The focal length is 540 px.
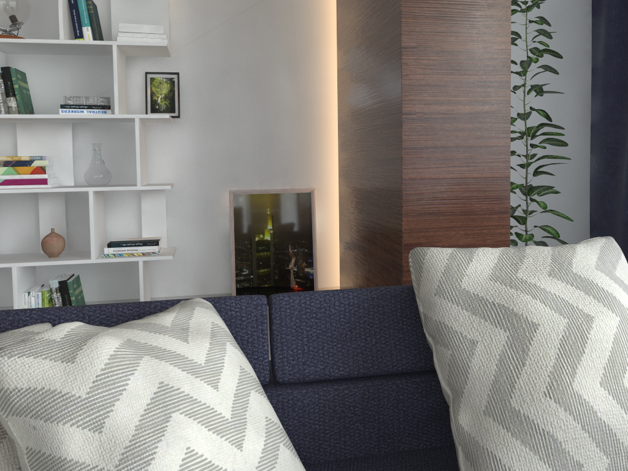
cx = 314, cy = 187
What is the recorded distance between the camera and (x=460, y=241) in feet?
7.01

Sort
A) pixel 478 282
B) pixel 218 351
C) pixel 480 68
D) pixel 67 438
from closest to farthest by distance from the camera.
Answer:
pixel 67 438, pixel 218 351, pixel 478 282, pixel 480 68

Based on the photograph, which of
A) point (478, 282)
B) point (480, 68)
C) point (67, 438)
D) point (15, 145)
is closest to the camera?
point (67, 438)

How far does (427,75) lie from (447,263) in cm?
122

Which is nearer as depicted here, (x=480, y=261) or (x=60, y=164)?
(x=480, y=261)

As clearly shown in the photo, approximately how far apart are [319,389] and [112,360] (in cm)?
44

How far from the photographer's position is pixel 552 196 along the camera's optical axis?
3367mm

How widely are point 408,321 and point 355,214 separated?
1685mm

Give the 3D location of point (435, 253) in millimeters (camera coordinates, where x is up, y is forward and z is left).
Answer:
(-127, 1034, -232)

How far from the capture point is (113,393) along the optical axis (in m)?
0.69

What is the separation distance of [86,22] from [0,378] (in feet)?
7.98

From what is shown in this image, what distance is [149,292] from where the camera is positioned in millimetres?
2997

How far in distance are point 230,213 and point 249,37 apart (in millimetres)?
1005

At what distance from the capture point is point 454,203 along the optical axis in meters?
2.12

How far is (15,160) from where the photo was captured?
2644 millimetres

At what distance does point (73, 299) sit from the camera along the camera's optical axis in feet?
9.08

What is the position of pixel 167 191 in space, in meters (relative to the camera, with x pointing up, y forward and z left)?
(-0.03, 3.04, 0.82)

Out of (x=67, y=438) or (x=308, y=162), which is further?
(x=308, y=162)

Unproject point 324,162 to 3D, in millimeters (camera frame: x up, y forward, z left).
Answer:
(144, 3205, -64)

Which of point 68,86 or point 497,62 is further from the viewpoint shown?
point 68,86

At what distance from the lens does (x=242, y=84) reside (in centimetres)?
309

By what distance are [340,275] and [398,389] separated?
2.08m

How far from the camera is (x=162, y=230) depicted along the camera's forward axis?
3.01 metres
